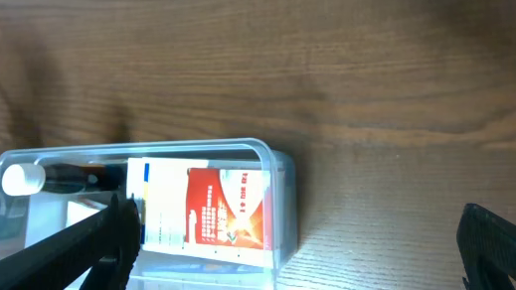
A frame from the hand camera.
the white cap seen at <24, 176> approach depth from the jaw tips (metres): 0.17
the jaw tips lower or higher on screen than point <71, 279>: higher
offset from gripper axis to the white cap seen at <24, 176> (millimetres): 260 to the left, then 111 down
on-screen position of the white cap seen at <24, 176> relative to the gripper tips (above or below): above
